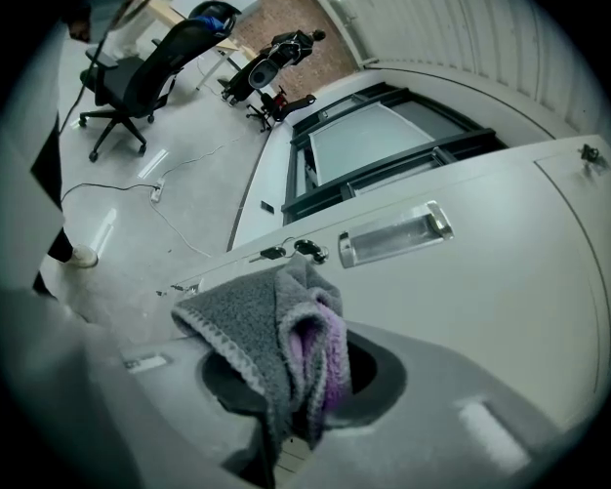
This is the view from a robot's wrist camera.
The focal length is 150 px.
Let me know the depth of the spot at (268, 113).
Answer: 228 cm
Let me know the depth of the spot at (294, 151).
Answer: 229 cm
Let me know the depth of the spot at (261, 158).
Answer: 189 cm
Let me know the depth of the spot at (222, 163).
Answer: 139 cm
